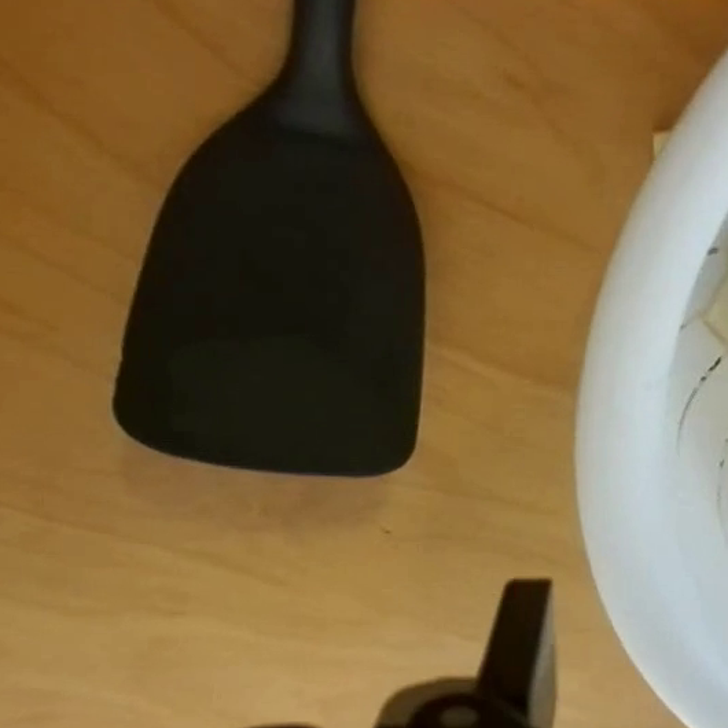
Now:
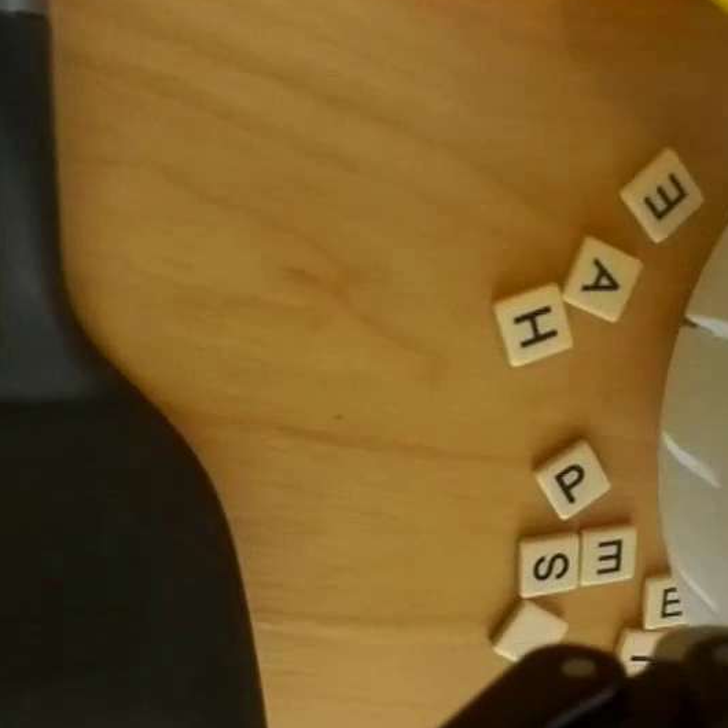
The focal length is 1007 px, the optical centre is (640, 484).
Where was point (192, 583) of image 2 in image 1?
[391, 291]
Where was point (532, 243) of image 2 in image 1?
[694, 91]
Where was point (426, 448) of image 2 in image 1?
[580, 240]
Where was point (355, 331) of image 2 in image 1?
[544, 134]
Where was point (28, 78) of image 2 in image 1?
out of view
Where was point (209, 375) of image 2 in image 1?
[434, 145]
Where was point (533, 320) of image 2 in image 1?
hidden
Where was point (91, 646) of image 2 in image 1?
[317, 315]
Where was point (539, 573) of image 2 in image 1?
hidden
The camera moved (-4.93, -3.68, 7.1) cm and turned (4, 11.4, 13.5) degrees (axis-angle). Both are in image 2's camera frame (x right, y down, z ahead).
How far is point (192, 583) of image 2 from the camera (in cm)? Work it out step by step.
In image 1: (391, 291)
Lens distortion: small
Without the rotation = (391, 291) rotated by (-4, -11.4, -13.5) degrees = (136, 443)
Disparity in y = 443 - 583 = -140 px
Pixels from centre = 443 - 484 = -41 px
Depth = (focal length * move down - pixels from centre * move ahead) / disparity = (1007 * (-3.68) - (-41) * 7.1) / (-140) = (-3705.76 - (-291.1)) / (-140) = -3414.66 / (-140) = 24.4 cm
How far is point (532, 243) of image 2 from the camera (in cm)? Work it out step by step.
In image 1: (694, 91)
Lens distortion: small
Without the rotation = (694, 91) rotated by (-4, -11.4, -13.5) degrees = (410, 185)
Disparity in x = 410 - 532 = -122 px
Pixels from centre = 410 - 640 = -230 px
Depth = (focal length * move right - pixels from centre * move ahead) / disparity = (1007 * (-4.93) - (-230) * 7.1) / (-122) = (-4964.51 - (-1633)) / (-122) = -3331.51 / (-122) = 27.3 cm
